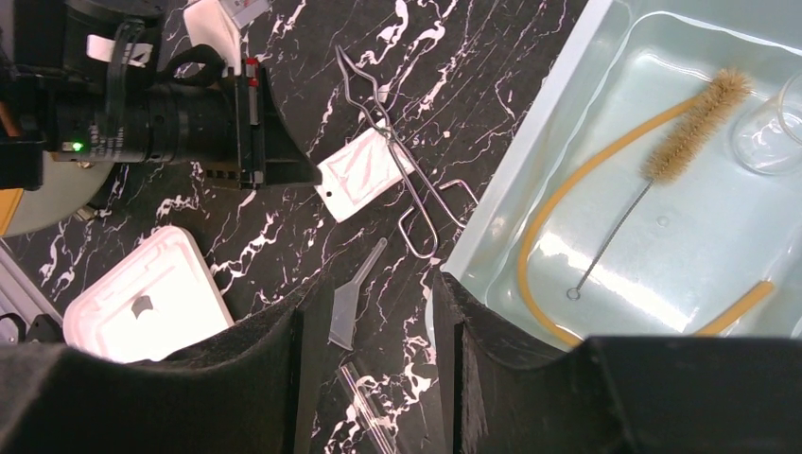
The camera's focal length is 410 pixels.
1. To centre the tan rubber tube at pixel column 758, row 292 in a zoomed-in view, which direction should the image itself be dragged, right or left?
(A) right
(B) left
B
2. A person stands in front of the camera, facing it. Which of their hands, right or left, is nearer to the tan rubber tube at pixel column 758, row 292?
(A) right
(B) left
B
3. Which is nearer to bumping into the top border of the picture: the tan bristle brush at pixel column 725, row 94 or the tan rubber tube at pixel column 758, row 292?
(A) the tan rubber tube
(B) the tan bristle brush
B
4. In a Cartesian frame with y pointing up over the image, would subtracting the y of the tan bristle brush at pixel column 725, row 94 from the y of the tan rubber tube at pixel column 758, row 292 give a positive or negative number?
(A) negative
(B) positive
A
